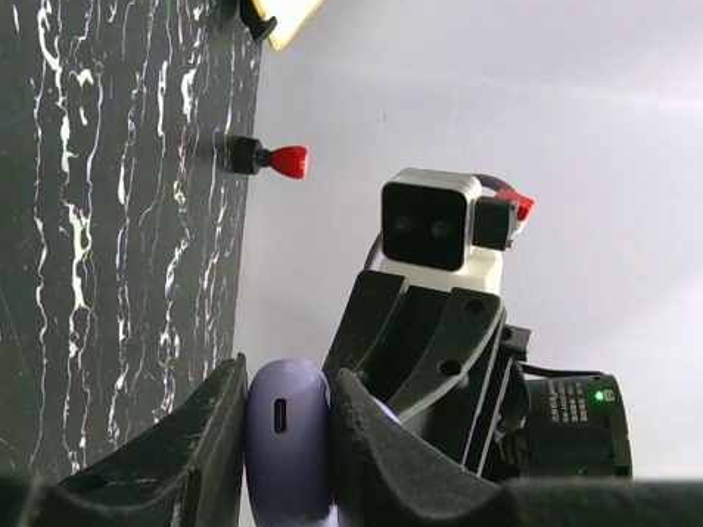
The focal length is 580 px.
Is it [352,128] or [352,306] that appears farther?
[352,128]

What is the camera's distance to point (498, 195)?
29.1 cm

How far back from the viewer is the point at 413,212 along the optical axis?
0.280m

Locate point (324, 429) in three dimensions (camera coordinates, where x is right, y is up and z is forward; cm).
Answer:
(-0.6, -3.9, 13.2)

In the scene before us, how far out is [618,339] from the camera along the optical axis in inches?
28.89

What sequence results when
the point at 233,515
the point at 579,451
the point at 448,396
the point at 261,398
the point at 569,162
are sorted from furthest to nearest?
the point at 569,162 > the point at 579,451 > the point at 448,396 > the point at 261,398 > the point at 233,515

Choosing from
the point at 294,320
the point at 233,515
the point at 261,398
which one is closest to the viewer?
the point at 233,515

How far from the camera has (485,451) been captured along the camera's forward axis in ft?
0.811

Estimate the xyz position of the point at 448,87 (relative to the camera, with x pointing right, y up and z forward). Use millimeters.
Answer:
(114, 208, 716)

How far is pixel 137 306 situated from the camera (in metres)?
0.414

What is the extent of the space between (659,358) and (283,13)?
593mm

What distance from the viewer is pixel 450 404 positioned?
0.762 ft

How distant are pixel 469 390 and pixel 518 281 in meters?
0.522

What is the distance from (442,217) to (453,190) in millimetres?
14

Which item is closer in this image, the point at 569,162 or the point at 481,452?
the point at 481,452

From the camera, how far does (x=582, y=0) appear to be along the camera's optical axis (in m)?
0.697

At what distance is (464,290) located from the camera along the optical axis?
24.7cm

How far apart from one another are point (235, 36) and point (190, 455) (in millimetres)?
555

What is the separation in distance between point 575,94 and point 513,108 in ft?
0.228

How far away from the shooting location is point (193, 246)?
1.727 ft

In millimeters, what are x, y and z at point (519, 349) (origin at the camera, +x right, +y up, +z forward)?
(71, -37, 251)

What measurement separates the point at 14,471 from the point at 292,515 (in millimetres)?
225

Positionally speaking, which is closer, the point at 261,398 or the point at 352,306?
the point at 261,398
